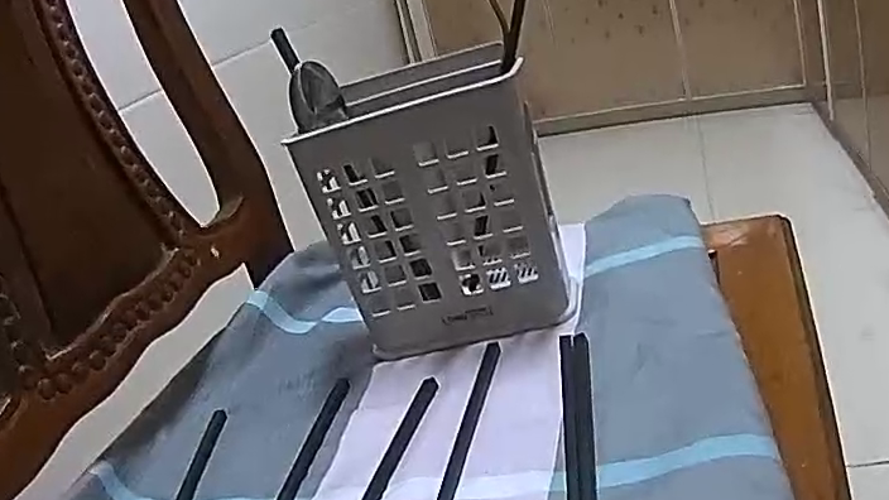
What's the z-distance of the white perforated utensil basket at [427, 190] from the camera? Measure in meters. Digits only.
0.44
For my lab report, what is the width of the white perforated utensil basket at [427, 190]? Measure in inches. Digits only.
5
